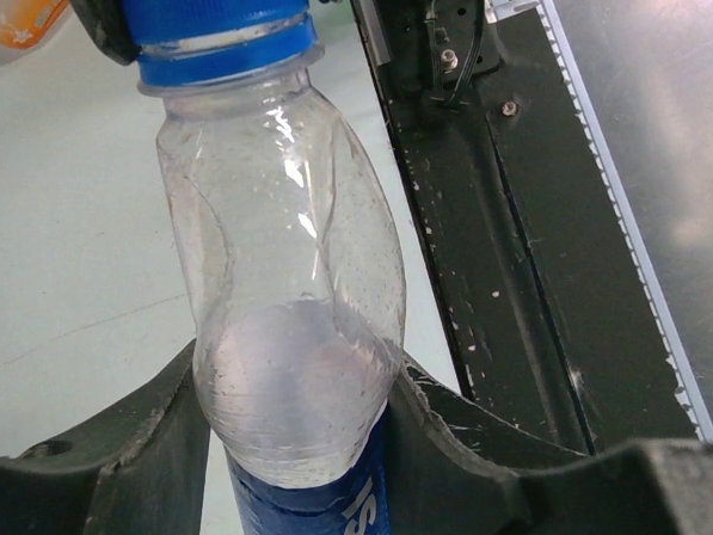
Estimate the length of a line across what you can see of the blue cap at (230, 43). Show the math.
Real size: about 2.7 cm
Edge pixels: (137, 43), (314, 43)
Apparent size = 314 - 137 = 177 px
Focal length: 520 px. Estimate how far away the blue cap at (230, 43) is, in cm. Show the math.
Depth = focal length * real size / apparent size = 520 * 2.7 / 177 = 7.9 cm
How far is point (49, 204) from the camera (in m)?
0.408
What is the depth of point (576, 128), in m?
0.342
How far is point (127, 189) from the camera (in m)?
0.398
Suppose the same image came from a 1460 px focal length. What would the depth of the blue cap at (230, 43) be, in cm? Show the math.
Depth = focal length * real size / apparent size = 1460 * 2.7 / 177 = 22.3 cm
